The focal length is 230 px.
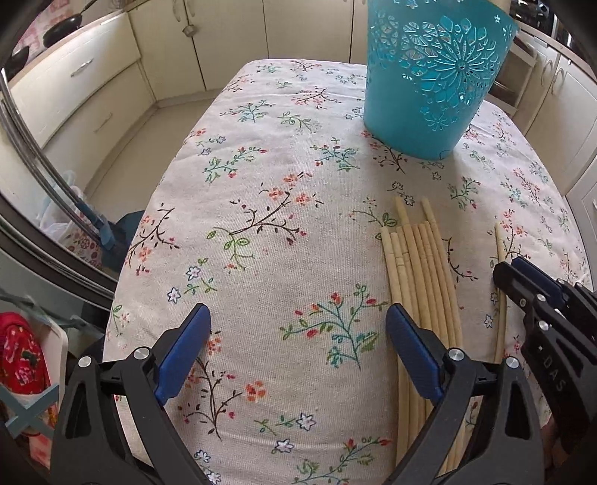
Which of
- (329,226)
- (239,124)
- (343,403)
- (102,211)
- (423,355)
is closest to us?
(423,355)

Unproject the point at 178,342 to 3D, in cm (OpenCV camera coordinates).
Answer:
(-4.9, 4.1, 7.9)

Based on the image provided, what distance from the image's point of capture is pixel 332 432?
84 mm

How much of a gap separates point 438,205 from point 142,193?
0.943m

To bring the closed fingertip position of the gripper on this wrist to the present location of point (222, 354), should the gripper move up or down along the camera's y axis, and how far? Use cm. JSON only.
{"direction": "down", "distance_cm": 2.3}

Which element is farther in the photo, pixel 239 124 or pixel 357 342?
pixel 239 124

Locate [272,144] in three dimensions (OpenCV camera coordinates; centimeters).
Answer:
(-2.0, -8.2, 18.0)

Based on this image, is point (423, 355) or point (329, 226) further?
point (329, 226)

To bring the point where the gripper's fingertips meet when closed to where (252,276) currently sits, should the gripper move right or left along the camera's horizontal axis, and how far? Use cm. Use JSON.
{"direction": "left", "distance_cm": 2.5}

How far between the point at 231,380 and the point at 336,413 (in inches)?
2.18

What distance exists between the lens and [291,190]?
156 mm

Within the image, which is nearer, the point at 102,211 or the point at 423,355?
the point at 423,355

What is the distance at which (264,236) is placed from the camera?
0.140 m

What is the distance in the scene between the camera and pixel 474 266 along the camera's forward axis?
12.5 cm

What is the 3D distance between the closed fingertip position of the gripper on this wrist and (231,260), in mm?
45

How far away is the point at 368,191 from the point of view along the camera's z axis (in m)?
0.157

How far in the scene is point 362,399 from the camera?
9.2 centimetres

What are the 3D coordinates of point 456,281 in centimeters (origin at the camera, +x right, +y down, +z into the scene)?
(10.3, 2.5, 12.1)

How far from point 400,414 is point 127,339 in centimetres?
16.2

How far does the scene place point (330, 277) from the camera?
126 mm

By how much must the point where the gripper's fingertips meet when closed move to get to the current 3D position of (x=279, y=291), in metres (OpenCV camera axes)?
(-0.009, -0.008, -0.008)

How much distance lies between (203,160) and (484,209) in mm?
245

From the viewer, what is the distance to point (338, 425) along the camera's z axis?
8.6cm

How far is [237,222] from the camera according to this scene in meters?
0.145

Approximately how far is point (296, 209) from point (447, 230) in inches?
4.34

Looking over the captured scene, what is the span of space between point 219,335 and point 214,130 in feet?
0.599

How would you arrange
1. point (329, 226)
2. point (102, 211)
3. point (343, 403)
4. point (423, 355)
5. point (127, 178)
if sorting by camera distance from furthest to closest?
point (127, 178) → point (102, 211) → point (329, 226) → point (343, 403) → point (423, 355)
